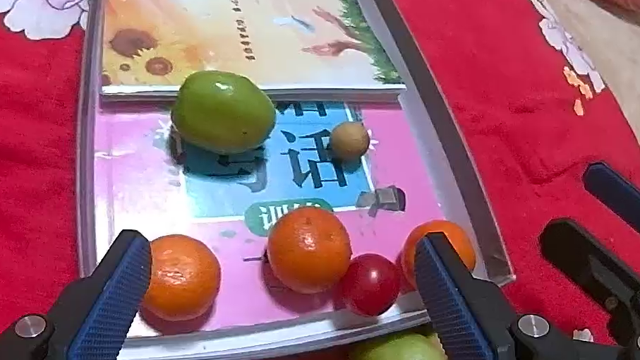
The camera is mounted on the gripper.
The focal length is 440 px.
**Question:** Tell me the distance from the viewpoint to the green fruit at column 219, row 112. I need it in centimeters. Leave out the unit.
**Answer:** 21.3

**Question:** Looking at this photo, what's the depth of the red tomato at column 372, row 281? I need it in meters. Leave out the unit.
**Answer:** 0.197

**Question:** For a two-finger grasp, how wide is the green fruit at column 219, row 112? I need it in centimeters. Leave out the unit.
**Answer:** 5.2

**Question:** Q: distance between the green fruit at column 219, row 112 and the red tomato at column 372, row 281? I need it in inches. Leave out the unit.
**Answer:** 4.4

